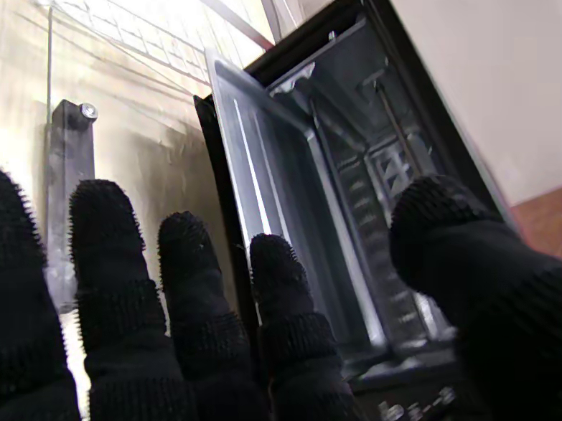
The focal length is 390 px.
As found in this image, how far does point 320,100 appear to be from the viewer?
1.127 ft

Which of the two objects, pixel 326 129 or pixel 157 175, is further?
pixel 326 129

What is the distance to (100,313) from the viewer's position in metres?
0.078

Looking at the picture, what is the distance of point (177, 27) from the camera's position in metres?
0.399

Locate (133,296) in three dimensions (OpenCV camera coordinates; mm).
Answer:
(-31, 18, 80)

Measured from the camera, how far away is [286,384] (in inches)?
3.90

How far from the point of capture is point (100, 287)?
0.080 m

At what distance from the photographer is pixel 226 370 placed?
0.090 meters

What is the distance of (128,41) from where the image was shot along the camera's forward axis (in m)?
0.325

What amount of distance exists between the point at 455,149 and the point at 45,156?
0.225 metres

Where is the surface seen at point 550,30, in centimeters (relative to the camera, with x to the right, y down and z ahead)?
(33.5, -22.3, 50.1)

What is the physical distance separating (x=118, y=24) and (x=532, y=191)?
0.475 metres

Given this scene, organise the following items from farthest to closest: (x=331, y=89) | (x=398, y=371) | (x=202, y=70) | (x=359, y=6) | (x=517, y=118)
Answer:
(x=517, y=118) → (x=202, y=70) → (x=331, y=89) → (x=359, y=6) → (x=398, y=371)

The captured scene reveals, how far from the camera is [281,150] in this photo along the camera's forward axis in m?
0.307

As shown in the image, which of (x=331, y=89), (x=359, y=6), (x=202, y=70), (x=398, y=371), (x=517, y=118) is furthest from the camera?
(x=517, y=118)

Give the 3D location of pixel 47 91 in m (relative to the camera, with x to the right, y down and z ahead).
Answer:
(-0.142, -0.073, 0.237)

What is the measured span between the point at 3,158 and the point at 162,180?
108 millimetres

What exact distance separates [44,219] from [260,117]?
16.2 cm

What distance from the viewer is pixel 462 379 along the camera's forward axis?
189mm

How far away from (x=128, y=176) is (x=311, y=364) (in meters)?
0.206

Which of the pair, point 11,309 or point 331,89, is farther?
point 331,89

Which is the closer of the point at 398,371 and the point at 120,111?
the point at 398,371

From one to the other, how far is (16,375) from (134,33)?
33.6cm
